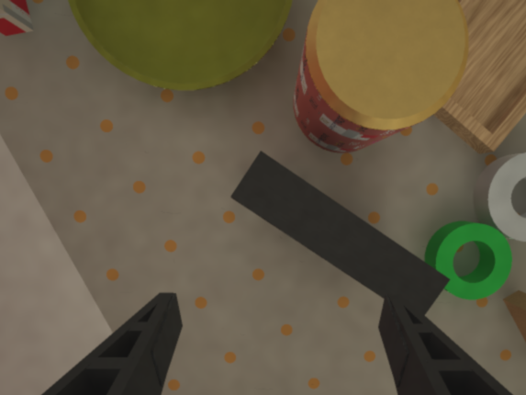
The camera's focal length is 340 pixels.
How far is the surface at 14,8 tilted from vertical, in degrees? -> 0
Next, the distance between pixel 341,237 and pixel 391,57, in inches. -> 3
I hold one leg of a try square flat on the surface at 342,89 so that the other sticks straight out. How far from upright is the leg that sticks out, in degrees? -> 0
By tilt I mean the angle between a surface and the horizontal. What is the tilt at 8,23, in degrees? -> 90
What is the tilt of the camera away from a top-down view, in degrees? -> 2
